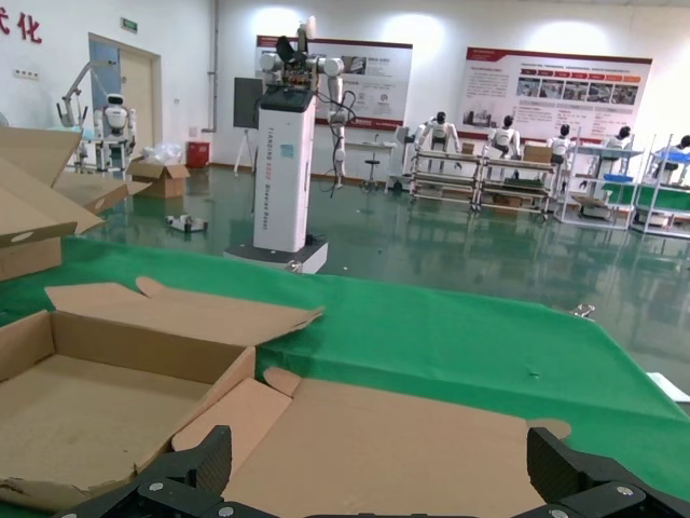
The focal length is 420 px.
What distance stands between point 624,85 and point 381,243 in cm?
448.7

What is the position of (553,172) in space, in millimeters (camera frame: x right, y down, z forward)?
(2765, -1199, 5630)

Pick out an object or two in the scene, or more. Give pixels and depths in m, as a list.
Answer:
- lid (431, 452): 0.385 m

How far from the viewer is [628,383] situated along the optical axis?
0.542 meters

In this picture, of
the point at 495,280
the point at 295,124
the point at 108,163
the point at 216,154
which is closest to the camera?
the point at 295,124

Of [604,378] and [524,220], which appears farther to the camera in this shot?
[524,220]

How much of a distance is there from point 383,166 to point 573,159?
2.652 meters

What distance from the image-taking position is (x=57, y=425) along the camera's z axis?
0.374 m

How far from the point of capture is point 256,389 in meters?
0.414

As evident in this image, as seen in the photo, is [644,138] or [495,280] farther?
[644,138]

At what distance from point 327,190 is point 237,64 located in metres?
2.557

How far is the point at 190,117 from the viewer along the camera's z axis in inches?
262.68

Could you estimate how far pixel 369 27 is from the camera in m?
6.145

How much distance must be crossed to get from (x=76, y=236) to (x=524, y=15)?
21.942 ft

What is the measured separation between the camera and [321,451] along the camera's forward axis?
362mm

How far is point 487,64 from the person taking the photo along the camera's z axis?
237.71 inches

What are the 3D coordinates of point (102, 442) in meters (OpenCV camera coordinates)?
(-0.211, 0.156, 0.360)

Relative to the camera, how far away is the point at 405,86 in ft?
20.654
